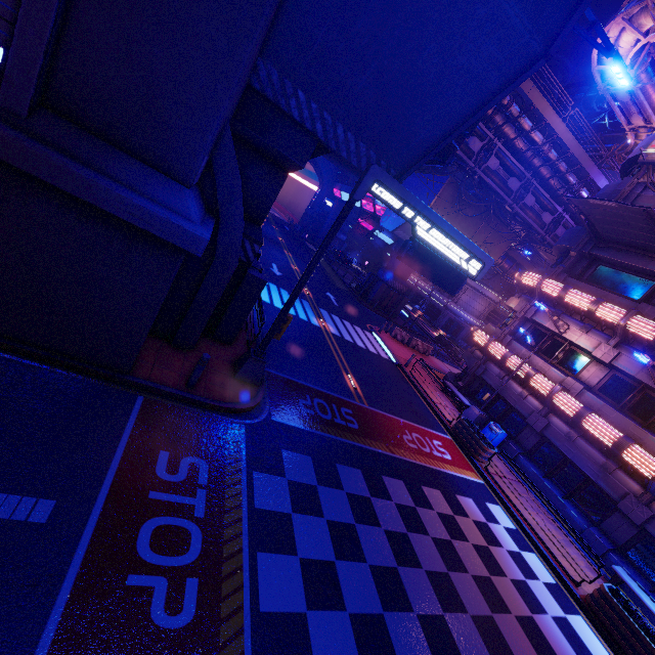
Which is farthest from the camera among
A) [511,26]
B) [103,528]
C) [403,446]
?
[403,446]

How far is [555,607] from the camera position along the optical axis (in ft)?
32.1

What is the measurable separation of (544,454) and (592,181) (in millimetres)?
22001

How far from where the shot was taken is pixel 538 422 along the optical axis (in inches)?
682

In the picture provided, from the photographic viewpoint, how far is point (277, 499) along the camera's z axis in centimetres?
742

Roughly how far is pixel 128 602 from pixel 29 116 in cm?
771

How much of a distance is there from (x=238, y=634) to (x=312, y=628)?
1.35m

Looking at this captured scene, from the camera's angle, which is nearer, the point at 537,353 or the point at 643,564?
the point at 643,564

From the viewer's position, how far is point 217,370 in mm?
9898

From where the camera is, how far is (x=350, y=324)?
24.3 metres

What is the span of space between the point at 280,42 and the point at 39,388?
9173 mm

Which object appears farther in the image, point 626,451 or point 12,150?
point 626,451

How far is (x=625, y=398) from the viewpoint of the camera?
1496cm

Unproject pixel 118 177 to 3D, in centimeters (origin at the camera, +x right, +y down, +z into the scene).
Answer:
(-384, -275, 600)

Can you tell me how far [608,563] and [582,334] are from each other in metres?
10.3

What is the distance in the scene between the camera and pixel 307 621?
18.5 feet

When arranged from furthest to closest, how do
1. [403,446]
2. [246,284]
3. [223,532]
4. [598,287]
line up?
1. [598,287]
2. [403,446]
3. [246,284]
4. [223,532]

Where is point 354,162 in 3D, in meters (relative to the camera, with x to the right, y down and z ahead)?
(0.83, -5.08, 10.07)

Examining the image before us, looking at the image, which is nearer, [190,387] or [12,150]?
[12,150]

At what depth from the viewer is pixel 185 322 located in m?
9.45

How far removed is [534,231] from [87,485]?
112 ft

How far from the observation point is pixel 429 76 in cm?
761

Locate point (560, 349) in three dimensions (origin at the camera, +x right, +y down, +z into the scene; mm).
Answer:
(12897, 1219, 18141)
